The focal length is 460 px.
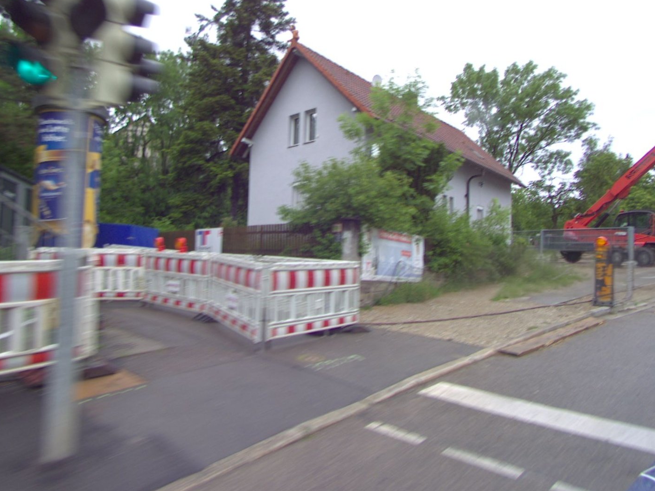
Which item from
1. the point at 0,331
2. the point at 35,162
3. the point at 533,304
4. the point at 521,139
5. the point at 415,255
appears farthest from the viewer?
the point at 521,139

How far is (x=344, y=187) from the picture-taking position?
10.3m

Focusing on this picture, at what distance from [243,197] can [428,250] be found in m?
11.6

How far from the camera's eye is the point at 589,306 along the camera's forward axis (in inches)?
435

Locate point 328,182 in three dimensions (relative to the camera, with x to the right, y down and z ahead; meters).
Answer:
(0.01, -1.33, 10.26)

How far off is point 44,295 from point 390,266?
810cm

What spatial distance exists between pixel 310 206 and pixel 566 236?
17.4 metres

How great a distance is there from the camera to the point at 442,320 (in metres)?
8.84

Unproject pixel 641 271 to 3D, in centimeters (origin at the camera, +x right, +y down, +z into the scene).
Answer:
(887, 70, 1407)

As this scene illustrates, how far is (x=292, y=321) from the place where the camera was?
8243 millimetres

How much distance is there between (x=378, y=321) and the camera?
28.0 feet

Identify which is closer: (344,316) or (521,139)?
(344,316)

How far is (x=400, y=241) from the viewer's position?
1151cm

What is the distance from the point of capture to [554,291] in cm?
1368

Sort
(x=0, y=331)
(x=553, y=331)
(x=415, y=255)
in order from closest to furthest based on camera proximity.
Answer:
(x=0, y=331), (x=553, y=331), (x=415, y=255)

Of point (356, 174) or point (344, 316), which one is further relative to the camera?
point (356, 174)

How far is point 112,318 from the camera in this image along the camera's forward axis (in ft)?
24.7

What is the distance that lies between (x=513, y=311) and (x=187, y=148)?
16417 mm

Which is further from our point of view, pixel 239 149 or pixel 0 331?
pixel 239 149

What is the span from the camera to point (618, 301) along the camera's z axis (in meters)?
11.9

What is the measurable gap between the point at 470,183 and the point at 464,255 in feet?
25.2

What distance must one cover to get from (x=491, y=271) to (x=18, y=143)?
1576 centimetres

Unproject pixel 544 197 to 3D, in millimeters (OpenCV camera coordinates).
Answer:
(21127, -4547, 47743)
